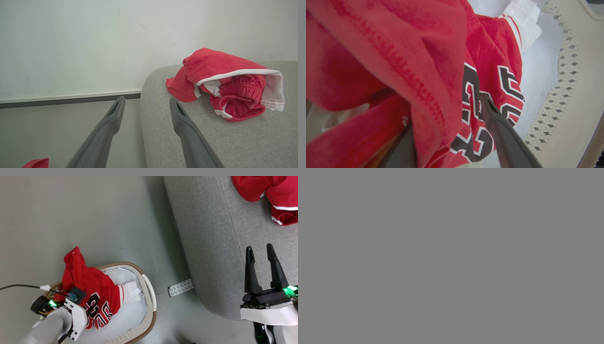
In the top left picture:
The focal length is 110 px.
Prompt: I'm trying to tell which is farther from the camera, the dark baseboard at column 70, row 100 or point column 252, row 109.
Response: The dark baseboard at column 70, row 100.

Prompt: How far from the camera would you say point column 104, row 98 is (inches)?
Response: 28.5 inches.

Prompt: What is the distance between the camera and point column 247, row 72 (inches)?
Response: 5.9 inches.

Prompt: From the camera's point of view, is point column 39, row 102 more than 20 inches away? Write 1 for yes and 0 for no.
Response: 1

